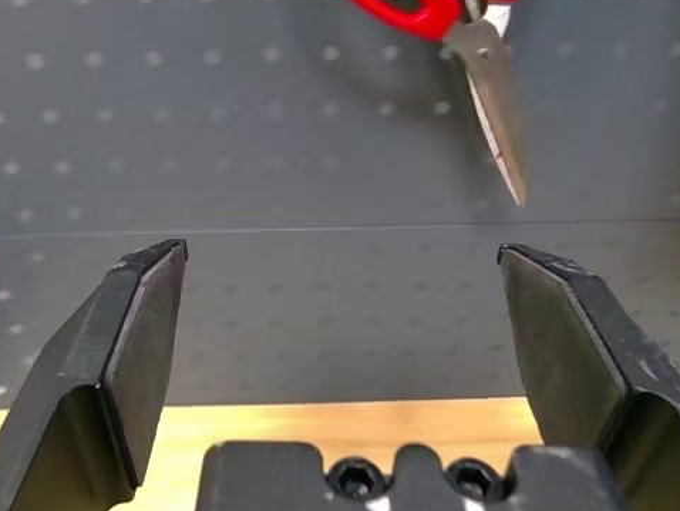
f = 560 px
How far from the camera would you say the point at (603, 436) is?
The distance between the lens and the point at (603, 436) is 8.7 centimetres.
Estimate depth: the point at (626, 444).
In this image, the depth of the point at (626, 444) is roughly 8.6 centimetres.
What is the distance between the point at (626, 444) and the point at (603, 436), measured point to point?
The actual distance between the point at (626, 444) and the point at (603, 436) is close to 0.3 centimetres.
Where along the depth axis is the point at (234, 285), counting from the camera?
Relative to the camera, the point at (234, 285) sits at a depth of 28.8 centimetres.
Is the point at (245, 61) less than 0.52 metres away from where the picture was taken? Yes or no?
Yes.
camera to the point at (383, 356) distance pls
From the viewpoint of this photo, the point at (383, 356) is 32.7 centimetres away.
